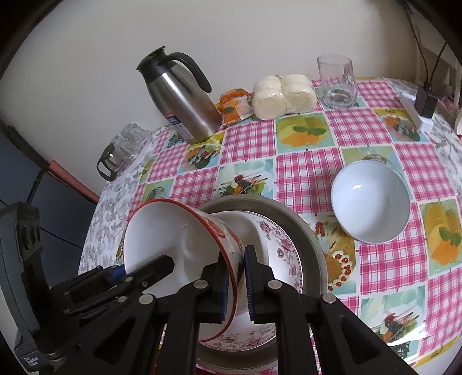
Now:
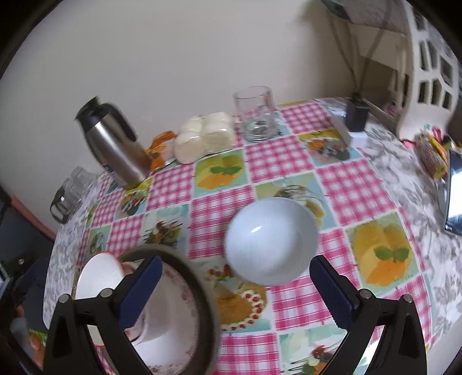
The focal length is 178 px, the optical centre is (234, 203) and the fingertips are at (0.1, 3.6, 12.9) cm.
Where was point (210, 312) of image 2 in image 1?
[318, 266]
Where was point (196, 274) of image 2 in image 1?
[302, 226]
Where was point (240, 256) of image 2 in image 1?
[343, 212]
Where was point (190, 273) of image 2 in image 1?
[296, 225]
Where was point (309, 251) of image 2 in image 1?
[402, 217]
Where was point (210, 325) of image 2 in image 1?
[316, 281]
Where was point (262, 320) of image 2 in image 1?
[350, 282]
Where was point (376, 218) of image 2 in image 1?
[441, 200]
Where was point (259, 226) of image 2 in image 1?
[359, 184]
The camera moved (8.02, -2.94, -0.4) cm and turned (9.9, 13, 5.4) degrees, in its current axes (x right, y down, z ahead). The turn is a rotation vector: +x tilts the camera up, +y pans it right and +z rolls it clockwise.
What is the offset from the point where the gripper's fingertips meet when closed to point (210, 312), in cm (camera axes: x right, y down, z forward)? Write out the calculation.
Match in image 1: (318, 266)
Lens distortion: too large to triangulate
Depth by eye ~ 16.2 cm
Right of the camera ~ -2.5 cm
Down from the camera ~ 11.6 cm
Offset = (right, down, depth) - fingertips = (-2.5, 11.6, 16.2) - (0.1, 3.6, 12.9) = (-2.6, 8.0, 3.3) cm
Between the fingers? no
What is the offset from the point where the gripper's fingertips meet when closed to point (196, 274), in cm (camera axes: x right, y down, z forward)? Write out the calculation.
Match in image 1: (302, 226)
Lens distortion: too large to triangulate
Depth by eye ~ 19.1 cm
Right of the camera ~ -4.4 cm
Down from the camera ~ 8.3 cm
Offset = (right, down, depth) - fingertips = (-4.4, 8.3, 19.1) - (0.1, 3.6, 12.9) = (-4.5, 4.7, 6.2) cm
Between the fingers? no
